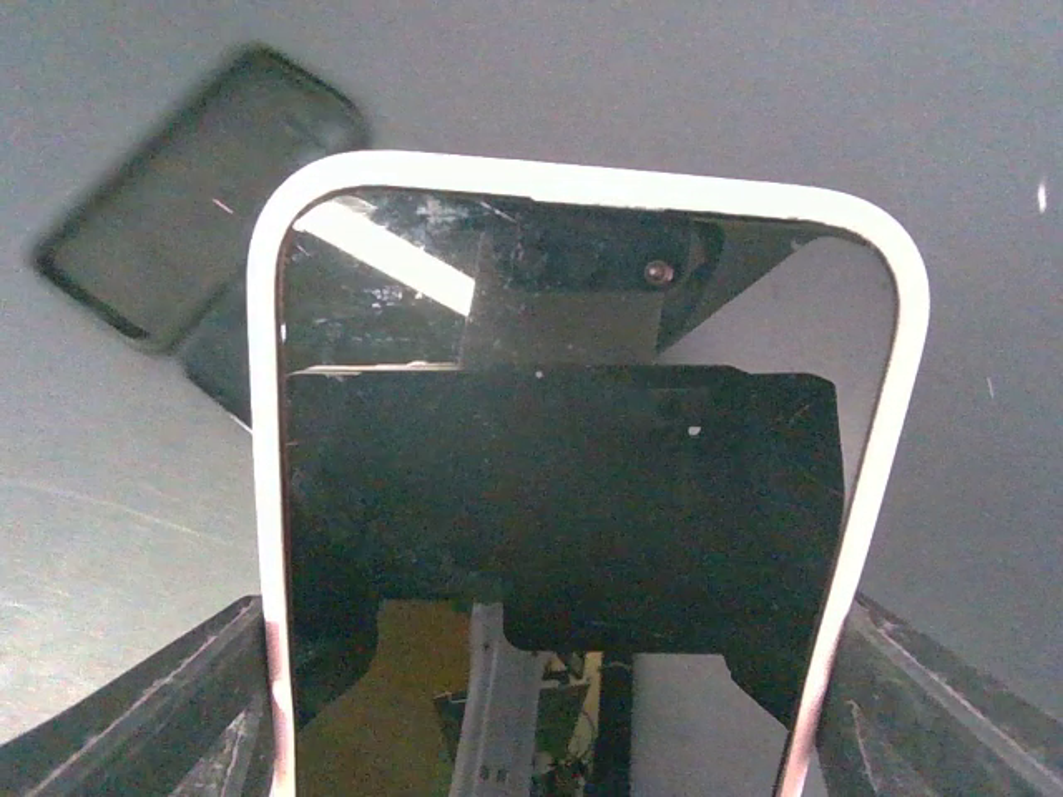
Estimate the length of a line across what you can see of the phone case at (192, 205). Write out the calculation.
Actual size ≈ 14.7 cm
Edges: (93, 310), (315, 76)
Size in pixels = √((315 − 93)² + (310 − 76)²) = 323 px
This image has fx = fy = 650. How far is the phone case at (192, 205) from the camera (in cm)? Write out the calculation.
Depth = focal length × actual size / size in pixels = 650 × 14.7 / 323 = 29.6 cm
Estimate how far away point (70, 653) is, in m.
0.24
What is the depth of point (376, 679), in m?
0.09
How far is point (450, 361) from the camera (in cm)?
7.6
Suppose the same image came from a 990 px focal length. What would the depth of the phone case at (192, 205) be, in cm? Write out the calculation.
Depth = focal length × actual size / size in pixels = 990 × 14.7 / 323 = 45.1 cm
